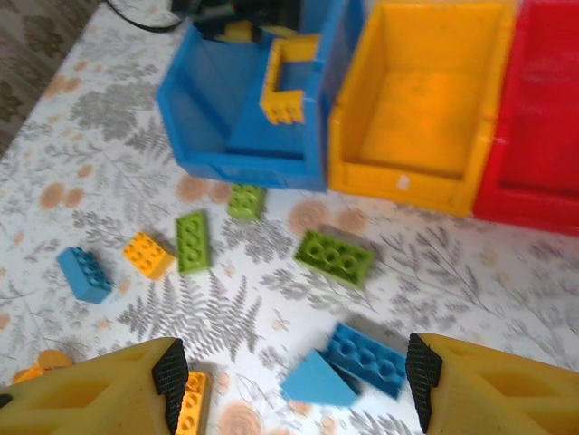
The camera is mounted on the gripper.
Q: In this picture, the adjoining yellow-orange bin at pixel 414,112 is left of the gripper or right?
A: Right
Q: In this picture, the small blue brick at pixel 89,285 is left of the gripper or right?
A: Left
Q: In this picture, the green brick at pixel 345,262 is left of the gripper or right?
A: Right
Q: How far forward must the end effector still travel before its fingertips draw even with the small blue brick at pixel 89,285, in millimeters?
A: 225 millimeters
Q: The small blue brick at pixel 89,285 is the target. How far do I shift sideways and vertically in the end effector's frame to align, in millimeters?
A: 205 millimeters to the left and 140 millimeters down
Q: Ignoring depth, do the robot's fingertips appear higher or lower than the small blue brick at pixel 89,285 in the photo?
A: Lower
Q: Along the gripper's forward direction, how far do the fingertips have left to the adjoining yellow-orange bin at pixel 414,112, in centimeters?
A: 29.9 centimeters
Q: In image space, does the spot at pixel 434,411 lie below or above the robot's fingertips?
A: Below
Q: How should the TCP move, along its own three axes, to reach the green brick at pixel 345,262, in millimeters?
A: 46 millimeters to the right, 91 millimeters down and 188 millimeters forward
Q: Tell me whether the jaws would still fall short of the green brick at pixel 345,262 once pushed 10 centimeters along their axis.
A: Yes
